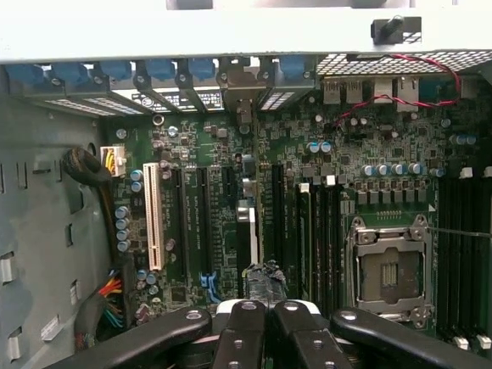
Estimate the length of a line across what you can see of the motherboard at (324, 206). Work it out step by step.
Real span ≈ 28.5 cm
Edges: (113, 198), (450, 211)
Span in the image = √((450 − 113)² + (211 − 198)²) = 337 px
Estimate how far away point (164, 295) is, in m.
0.28
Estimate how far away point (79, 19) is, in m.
0.12
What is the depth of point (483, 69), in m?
0.23
